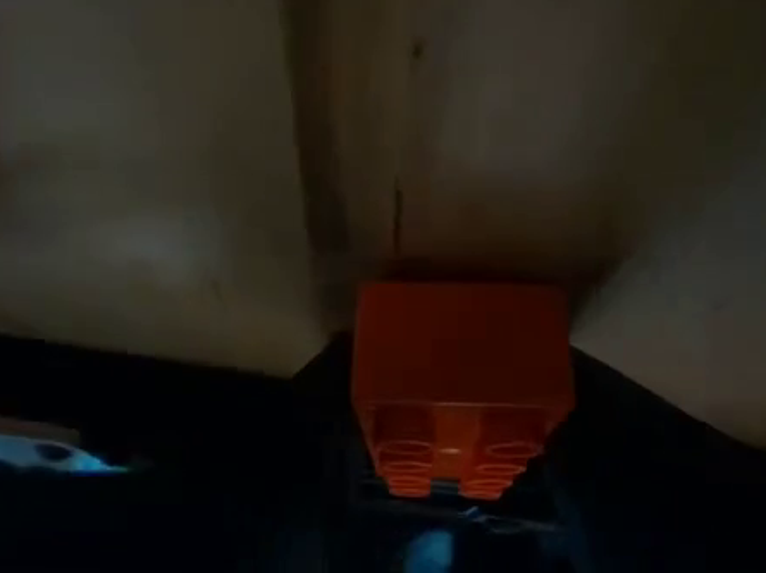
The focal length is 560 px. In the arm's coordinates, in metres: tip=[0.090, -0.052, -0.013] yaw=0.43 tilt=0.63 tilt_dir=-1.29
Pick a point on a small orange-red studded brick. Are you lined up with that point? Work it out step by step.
Small orange-red studded brick: at (458, 367)
Going straight down, the gripper lands at: (458, 365)
Gap right in the image: about -0.001 m
Gap up in the image: about 0.027 m
Image right, in the arm's axes = (cos(yaw), sin(yaw)) = (cos(0.43), sin(0.43)) = (0.909, 0.417)
Image up, in the arm's axes = (-sin(yaw), cos(yaw)) = (-0.417, 0.909)
Move = gap right * image right + gap up * image up = -0.001 * (0.909, 0.417) + 0.027 * (-0.417, 0.909) = (-0.012, 0.024) m
New position = tip + move = (0.090, -0.052) + (-0.012, 0.024) = (0.078, -0.028) m
Length of the move = sqrt((-0.012)^2 + 0.024^2) = 0.027 m
Lined up (within 0.02 m)? 0.027 >= 0.02, so no
